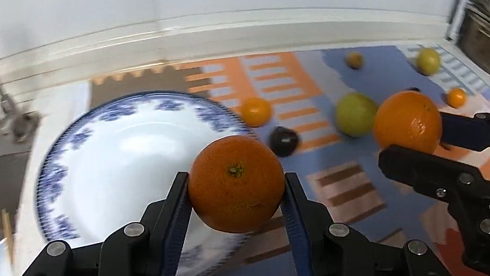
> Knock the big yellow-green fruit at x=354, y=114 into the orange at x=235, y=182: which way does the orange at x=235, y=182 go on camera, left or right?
Left
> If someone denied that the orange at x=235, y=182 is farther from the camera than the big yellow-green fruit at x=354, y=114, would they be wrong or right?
Right
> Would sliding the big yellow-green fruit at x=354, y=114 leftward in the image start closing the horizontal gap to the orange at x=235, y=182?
Yes
